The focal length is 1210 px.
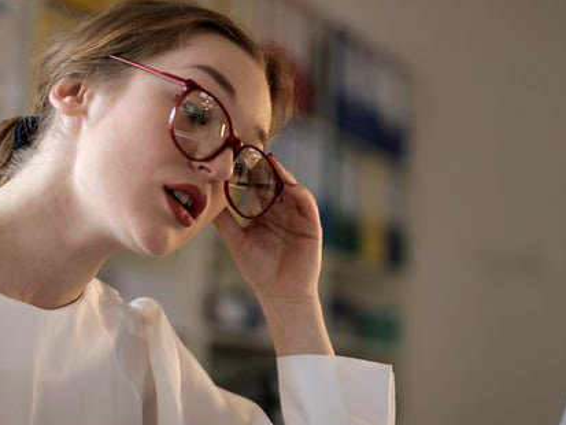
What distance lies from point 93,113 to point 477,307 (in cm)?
412

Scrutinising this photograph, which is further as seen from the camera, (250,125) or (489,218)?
(489,218)

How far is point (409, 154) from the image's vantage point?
5.45 m

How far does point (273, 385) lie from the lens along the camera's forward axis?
4.05m

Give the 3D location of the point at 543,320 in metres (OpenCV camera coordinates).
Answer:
(1.11, 0.46, 5.19)

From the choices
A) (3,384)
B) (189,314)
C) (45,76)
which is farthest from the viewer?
(189,314)

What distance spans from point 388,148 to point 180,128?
3.79 metres

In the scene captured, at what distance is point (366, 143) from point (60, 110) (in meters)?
3.48

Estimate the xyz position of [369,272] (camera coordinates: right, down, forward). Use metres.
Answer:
(0.36, 0.25, 5.06)

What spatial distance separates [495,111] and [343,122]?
106cm

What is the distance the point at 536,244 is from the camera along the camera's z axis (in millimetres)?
5251

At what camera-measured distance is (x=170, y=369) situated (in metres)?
1.44

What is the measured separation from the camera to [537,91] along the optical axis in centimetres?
531

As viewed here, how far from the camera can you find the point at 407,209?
5.39 m

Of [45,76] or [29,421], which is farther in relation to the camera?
[45,76]

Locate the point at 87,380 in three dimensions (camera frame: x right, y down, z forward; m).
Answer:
(-0.21, 0.18, 1.31)

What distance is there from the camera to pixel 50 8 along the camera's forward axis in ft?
9.95

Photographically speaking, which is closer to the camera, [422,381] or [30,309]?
[30,309]

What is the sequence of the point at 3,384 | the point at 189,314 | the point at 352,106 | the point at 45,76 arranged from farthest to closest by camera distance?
1. the point at 352,106
2. the point at 189,314
3. the point at 45,76
4. the point at 3,384

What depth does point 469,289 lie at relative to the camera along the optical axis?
5329mm

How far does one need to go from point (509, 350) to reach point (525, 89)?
1135 mm

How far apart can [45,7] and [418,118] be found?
2739 mm

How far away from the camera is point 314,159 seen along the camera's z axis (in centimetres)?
429
